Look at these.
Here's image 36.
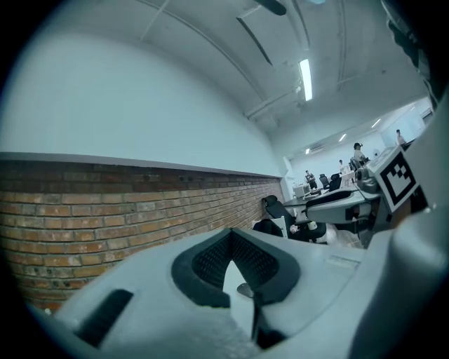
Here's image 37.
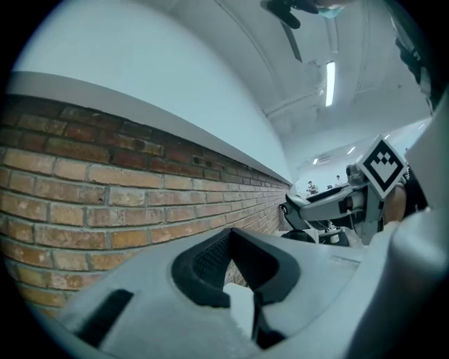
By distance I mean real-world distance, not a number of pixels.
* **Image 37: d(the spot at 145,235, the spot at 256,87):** 2473mm
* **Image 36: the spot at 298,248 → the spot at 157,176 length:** 757mm
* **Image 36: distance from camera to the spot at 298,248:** 63mm
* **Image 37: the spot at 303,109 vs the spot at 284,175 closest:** the spot at 284,175
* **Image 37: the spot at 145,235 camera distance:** 244mm
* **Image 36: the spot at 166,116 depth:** 631mm
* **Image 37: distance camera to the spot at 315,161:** 4111mm
